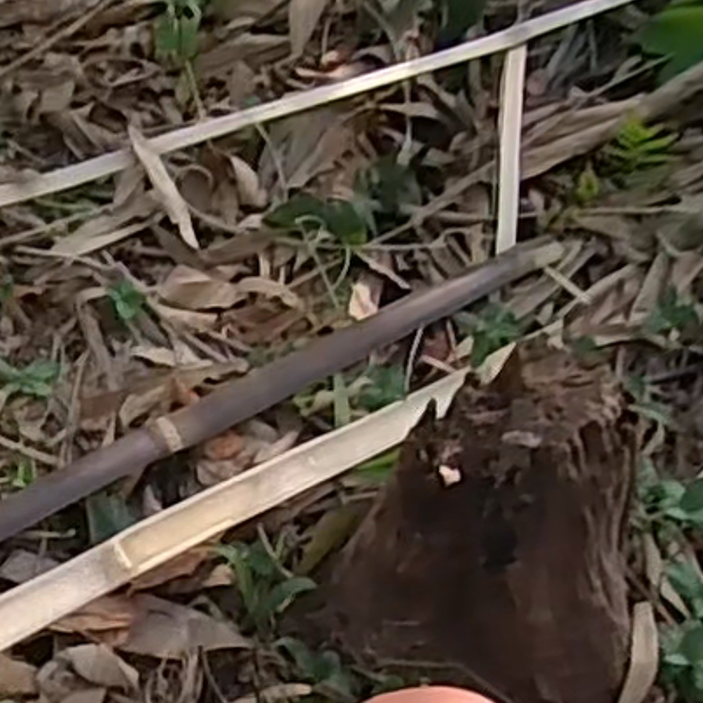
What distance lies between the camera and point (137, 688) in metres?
0.750

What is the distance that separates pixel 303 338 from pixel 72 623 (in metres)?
0.367

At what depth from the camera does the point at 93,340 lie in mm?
964

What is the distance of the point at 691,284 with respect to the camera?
1.111 meters

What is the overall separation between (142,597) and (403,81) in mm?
703

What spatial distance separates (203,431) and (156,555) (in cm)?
17.8

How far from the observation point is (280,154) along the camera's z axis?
46.22 inches

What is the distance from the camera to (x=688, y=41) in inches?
50.98

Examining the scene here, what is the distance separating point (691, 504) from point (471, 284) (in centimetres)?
32.5

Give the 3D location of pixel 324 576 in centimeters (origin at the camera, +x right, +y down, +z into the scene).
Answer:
(-2.0, 16.8, 79.7)

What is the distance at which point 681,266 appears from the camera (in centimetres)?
112.7

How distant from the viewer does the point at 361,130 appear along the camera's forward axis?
1.223 metres

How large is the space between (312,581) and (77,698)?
0.191m

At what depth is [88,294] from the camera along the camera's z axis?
991 millimetres

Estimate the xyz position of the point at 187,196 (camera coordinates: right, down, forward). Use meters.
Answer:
(-0.170, -0.156, 1.122)

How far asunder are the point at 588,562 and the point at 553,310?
437mm

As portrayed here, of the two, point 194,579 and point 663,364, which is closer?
point 194,579

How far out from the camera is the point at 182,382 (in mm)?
919

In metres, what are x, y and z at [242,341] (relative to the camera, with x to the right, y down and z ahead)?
(-0.103, -0.008, 1.012)
